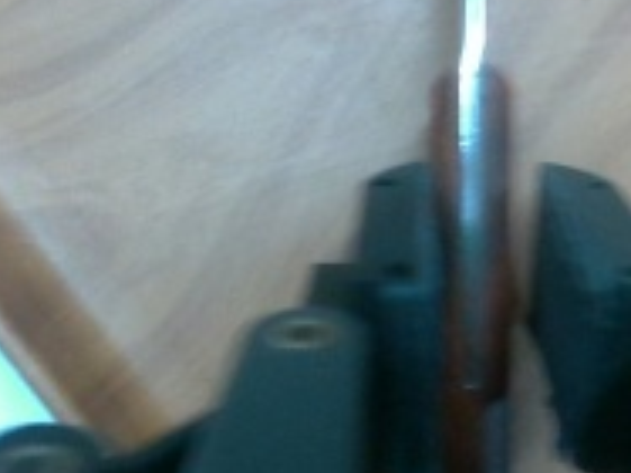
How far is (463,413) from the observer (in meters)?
0.094

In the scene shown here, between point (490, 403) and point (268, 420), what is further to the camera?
point (490, 403)

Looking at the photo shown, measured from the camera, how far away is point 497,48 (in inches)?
4.27

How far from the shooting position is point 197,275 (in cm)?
10.8

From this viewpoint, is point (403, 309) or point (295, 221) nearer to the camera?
point (403, 309)

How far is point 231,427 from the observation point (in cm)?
6.4

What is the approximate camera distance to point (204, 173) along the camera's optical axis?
4.27 inches

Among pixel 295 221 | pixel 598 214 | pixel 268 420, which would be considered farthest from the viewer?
pixel 295 221

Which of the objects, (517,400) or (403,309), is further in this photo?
(517,400)

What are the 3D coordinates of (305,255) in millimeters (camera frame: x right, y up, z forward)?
(-1, -3, 108)

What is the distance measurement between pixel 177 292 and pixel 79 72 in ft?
0.108

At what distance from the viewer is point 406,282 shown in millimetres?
79

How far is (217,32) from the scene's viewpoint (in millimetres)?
109

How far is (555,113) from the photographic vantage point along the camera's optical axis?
4.26 inches

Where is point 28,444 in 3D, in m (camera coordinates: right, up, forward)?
(-0.025, -0.019, 0.069)

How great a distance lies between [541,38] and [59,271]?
3.03 inches

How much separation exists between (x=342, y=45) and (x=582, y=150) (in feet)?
0.127

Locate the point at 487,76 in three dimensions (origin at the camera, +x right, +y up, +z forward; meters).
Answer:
(0.024, 0.023, 0.103)

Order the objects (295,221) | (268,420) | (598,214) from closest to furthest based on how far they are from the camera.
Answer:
(268,420) < (598,214) < (295,221)

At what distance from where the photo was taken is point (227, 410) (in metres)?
0.066

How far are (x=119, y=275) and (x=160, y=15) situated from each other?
3.7 centimetres

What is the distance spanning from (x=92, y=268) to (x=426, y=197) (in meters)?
0.048

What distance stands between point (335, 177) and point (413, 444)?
42mm
